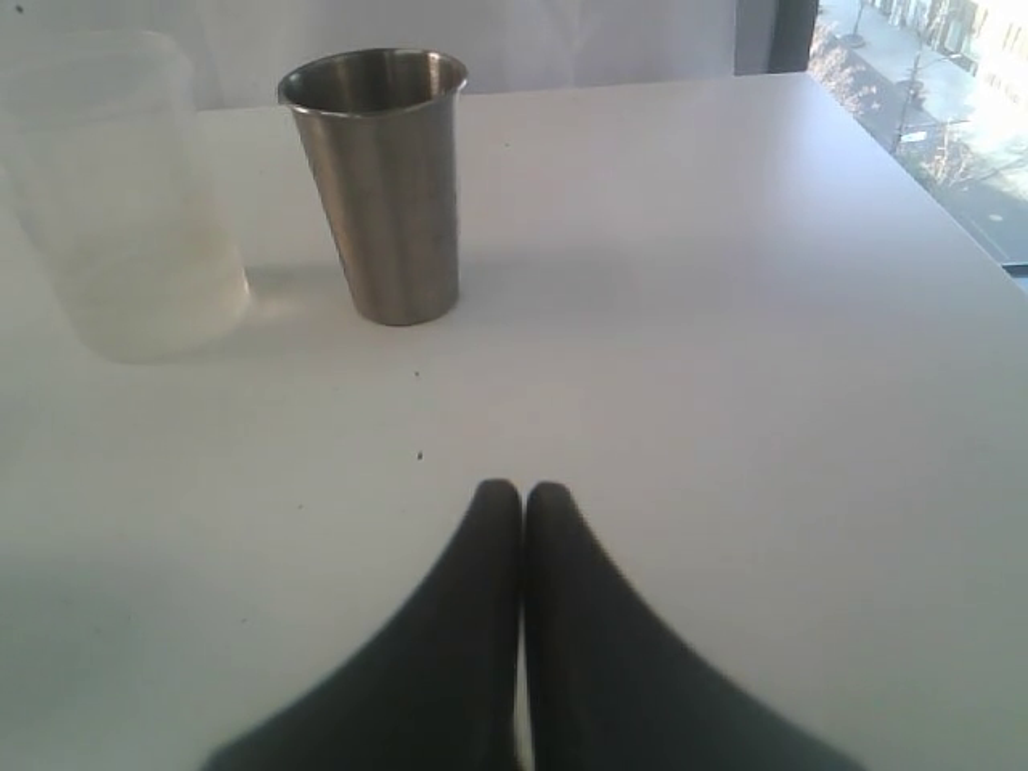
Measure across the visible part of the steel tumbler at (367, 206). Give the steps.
Real span ~ 13.9 cm
Edge pixels: (363, 316), (373, 49)
Apparent span = sqrt((373 - 363)**2 + (316 - 49)**2) = 267 px
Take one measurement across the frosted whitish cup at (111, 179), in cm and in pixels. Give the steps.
Real span ~ 15.8 cm
Edge pixels: (73, 36), (159, 357)
Apparent span = sqrt((159 - 73)**2 + (357 - 36)**2) = 332 px
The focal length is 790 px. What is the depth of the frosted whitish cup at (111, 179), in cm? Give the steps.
Depth = focal length * real span / apparent span = 790 * 15.8 / 332 = 37.6 cm
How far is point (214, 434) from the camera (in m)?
0.369
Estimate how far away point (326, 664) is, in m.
0.269
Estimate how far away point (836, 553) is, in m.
0.293
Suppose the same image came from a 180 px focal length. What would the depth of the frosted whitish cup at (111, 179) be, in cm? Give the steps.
Depth = focal length * real span / apparent span = 180 * 15.8 / 332 = 8.6 cm
